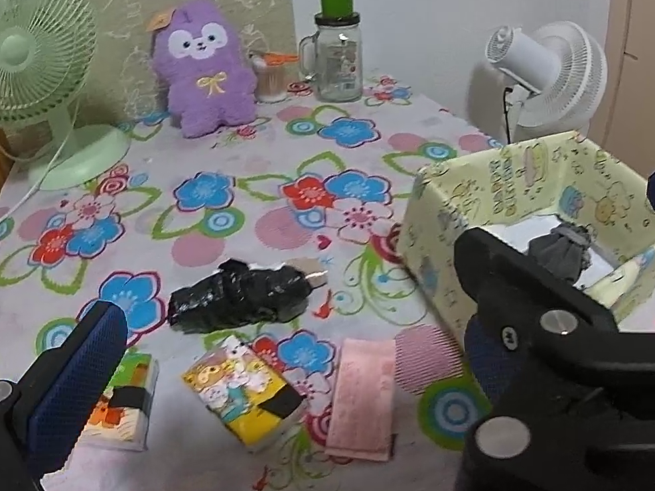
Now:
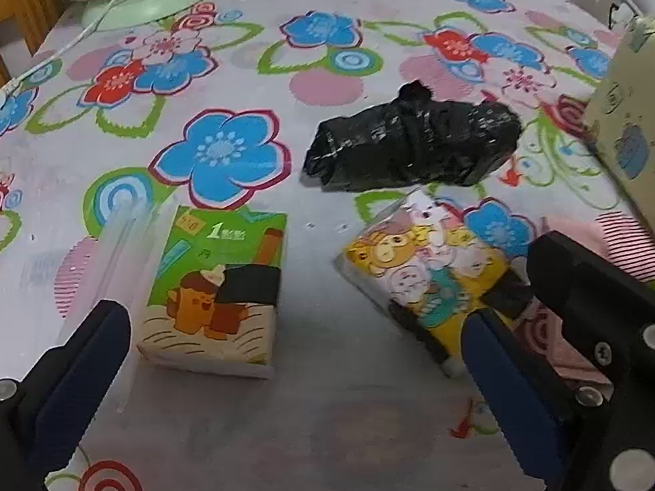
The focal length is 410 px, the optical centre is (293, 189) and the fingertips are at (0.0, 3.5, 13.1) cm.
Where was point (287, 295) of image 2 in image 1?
[156, 401]
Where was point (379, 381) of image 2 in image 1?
[206, 454]
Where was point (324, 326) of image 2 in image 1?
[175, 421]
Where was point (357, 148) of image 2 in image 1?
[192, 309]
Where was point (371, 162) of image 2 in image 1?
[207, 316]
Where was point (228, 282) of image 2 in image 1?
[115, 396]
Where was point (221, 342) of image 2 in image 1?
[110, 429]
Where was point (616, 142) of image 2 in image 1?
[419, 269]
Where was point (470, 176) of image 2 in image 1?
[281, 317]
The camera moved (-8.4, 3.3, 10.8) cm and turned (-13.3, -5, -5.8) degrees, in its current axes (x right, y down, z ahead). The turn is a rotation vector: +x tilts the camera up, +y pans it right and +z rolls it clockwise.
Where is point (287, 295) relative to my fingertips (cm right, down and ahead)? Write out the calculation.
Same point in image 1: (156, 401)
Lens distortion: too large to triangulate
Estimated depth ≈ 18.1 cm
Right of the camera = (x - centre x) * depth / focal length = (287 - 293) * 18.1 / 410 = -0.3 cm
Down from the camera = (y - centre y) * depth / focal length = (295 - 189) * 18.1 / 410 = 4.7 cm
From the fingertips = (right, down, depth) - fingertips = (-0.3, 4.7, 18.1) - (0.0, 3.5, 13.1) = (-0.3, 1.2, 5.0) cm
Is that point where the fingertips would close? no
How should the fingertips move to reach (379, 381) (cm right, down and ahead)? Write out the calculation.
Same point in image 1: (206, 454)
Lens distortion: too large to triangulate
Estimated depth ≈ 15.0 cm
Right of the camera ≈ 3.5 cm
Down from the camera ≈ 7.8 cm
From the fingertips = (right, down, depth) - fingertips = (3.5, 7.8, 15.0) - (0.0, 3.5, 13.1) = (3.5, 4.3, 1.9) cm
Is that point where the fingertips would close? no
